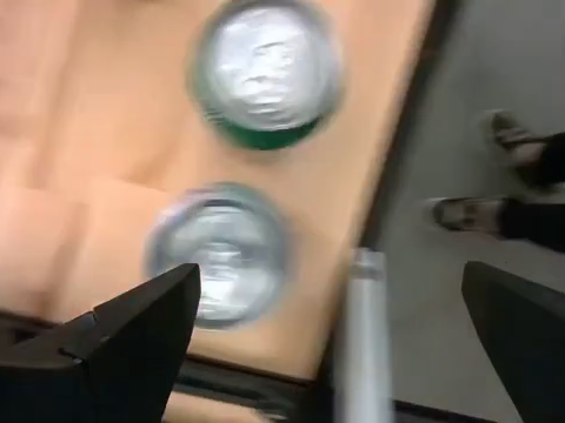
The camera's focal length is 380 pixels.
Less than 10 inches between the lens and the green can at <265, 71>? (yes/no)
yes
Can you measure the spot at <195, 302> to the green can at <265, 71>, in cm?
From the spot at <195, 302> to the green can at <265, 71> it is 9.6 centimetres.
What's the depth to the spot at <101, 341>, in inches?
In this image, the depth of the spot at <101, 341> is roughly 2.5 inches.
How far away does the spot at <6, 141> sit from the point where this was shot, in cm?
The range from the camera to the spot at <6, 141> is 24.8 centimetres.
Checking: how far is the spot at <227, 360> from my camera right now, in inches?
The z-distance from the camera to the spot at <227, 360> is 11.0 inches.
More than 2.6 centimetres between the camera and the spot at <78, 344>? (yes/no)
yes
